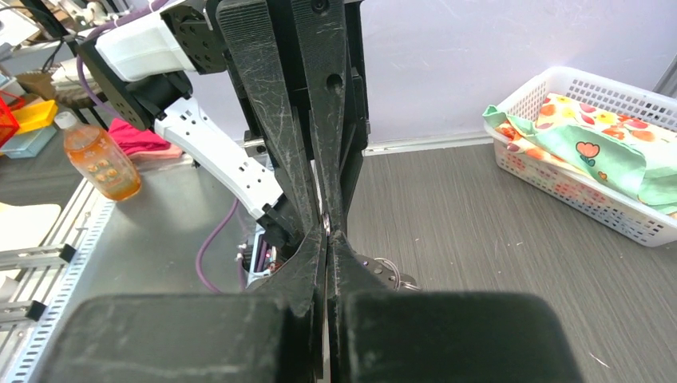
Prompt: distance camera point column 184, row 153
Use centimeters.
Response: 84.0 centimeters

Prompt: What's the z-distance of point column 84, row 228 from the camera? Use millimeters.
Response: 726 millimeters

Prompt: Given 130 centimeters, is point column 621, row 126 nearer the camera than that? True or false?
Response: True

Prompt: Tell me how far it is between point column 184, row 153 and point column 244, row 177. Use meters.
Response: 0.430 meters

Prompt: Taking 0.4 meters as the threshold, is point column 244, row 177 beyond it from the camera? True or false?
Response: True

